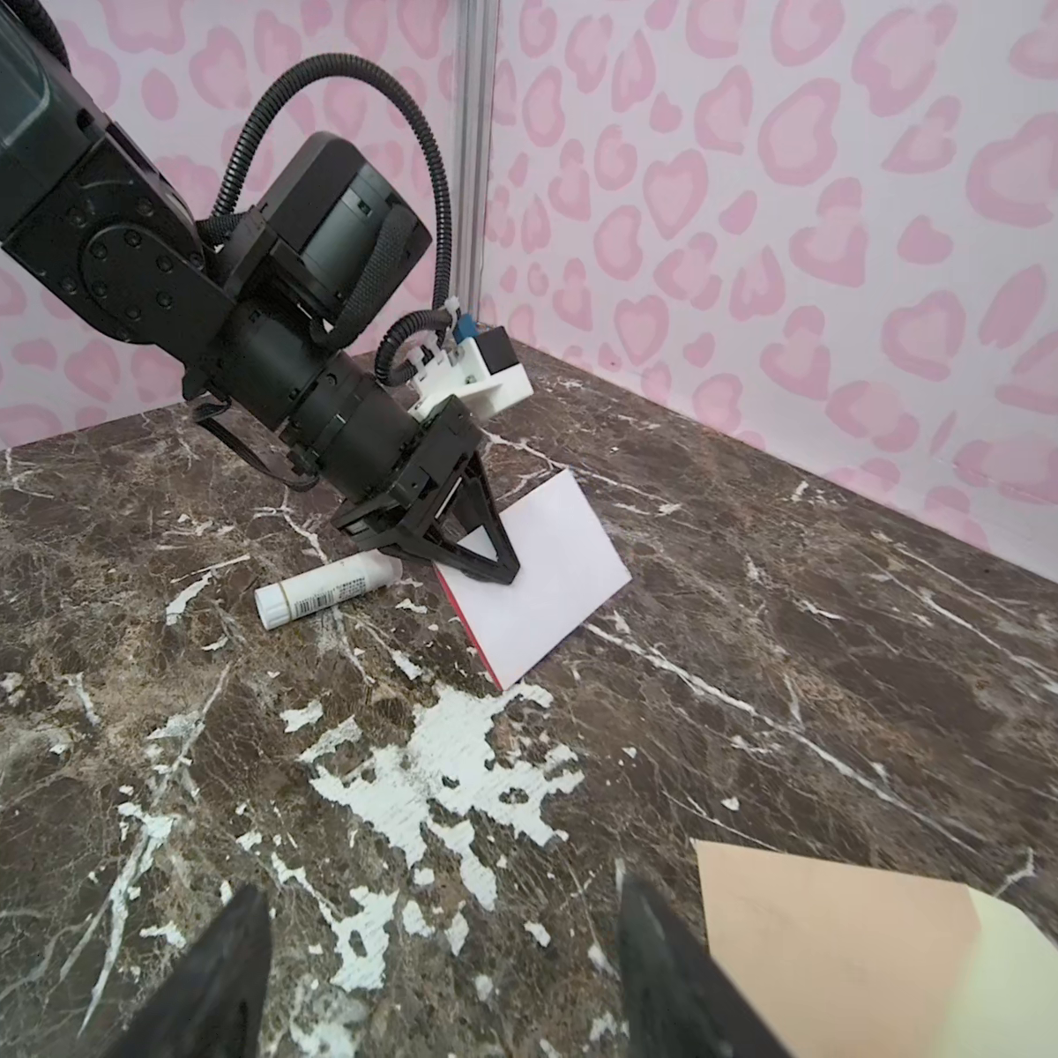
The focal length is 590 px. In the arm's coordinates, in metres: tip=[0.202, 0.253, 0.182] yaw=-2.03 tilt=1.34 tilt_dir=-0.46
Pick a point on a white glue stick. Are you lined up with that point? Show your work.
White glue stick: pixel (336, 582)
Spot straight below the gripper: below the image
Error right in the image ≈ -0.063 m
Error up in the image ≈ 0.239 m
Image right, in the arm's axes = (cos(yaw), sin(yaw)) = (cos(-2.03), sin(-2.03)) = (-0.443, -0.896)
Image up, in the arm's axes = (-sin(yaw), cos(yaw)) = (0.896, -0.443)
Move = error right × image right + error up × image up = -0.063 × (-0.443, -0.896) + 0.239 × (0.896, -0.443) = (0.242, -0.049) m
Target = tip + move = (0.202, 0.253) + (0.242, -0.049) = (0.444, 0.204) m
Length of the move = √(0.242² + (-0.049)²) = 0.247 m
Lined up (within 0.02 m)? 0.247 ≥ 0.02, so no
